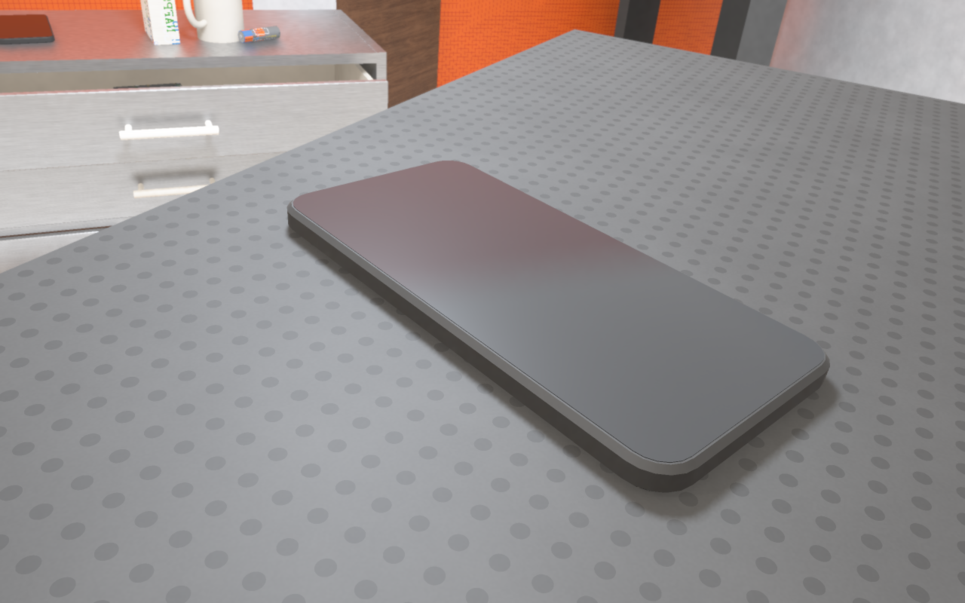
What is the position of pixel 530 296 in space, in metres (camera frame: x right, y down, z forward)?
(0.013, -0.001, 0.206)

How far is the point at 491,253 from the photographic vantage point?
8.88 inches

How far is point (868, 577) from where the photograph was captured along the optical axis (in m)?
0.14

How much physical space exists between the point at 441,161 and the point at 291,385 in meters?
0.13

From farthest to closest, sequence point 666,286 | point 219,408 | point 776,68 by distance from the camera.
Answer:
point 776,68 → point 666,286 → point 219,408

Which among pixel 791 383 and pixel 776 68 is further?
pixel 776 68

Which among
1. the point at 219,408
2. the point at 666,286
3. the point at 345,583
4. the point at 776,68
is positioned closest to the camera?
the point at 345,583

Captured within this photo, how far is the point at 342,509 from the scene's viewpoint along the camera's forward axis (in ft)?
0.49

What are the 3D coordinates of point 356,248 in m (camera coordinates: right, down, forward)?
(-0.037, -0.016, 0.222)

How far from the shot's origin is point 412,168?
276 millimetres

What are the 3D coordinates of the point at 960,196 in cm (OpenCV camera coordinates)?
(20.1, -4.4, 31.8)

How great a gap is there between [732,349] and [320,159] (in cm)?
17.9

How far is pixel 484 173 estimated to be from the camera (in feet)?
0.91

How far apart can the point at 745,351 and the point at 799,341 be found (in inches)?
0.68

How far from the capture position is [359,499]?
0.15 m

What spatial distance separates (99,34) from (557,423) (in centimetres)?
121.5

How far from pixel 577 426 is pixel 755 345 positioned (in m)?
0.06

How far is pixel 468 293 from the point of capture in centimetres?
20.5

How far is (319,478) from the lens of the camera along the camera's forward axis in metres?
0.15

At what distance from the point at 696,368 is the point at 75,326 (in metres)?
0.16

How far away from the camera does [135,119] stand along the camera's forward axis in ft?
3.29

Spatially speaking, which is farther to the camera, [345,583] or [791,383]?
[791,383]
